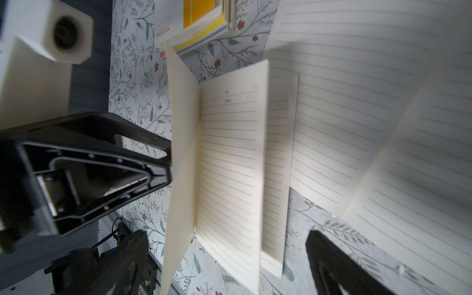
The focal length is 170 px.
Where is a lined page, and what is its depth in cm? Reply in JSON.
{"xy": [362, 49], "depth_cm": 13.9}
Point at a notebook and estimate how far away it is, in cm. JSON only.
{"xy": [381, 56], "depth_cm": 13.3}
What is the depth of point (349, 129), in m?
0.145
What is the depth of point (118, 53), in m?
0.470
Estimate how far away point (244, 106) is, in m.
0.157
